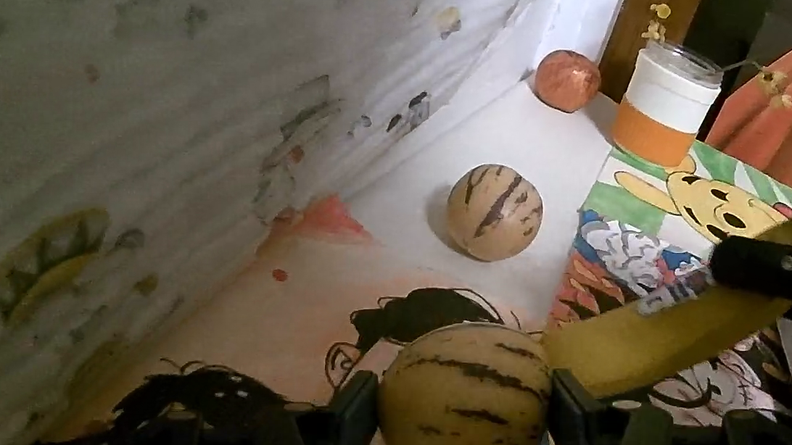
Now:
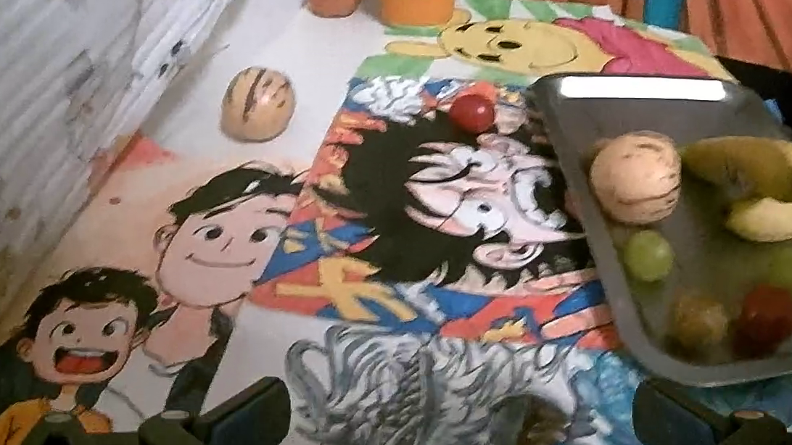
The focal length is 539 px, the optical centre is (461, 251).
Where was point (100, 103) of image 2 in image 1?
[313, 149]
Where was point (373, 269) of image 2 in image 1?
out of view
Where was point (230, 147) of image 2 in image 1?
[438, 250]
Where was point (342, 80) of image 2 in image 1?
[571, 204]
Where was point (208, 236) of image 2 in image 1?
hidden
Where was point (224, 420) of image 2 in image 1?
on the gripper
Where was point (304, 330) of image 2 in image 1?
out of view
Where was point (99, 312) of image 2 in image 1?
out of view
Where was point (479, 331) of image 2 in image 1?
out of view
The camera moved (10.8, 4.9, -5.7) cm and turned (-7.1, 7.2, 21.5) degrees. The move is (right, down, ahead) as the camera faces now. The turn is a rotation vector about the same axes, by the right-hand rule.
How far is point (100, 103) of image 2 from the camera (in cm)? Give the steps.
Match in image 1: (313, 149)
Lens distortion: too large to triangulate
Depth ≈ 24.5 cm
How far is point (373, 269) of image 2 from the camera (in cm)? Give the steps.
Match in image 1: out of view, so can't triangulate
Depth ≈ 26.3 cm
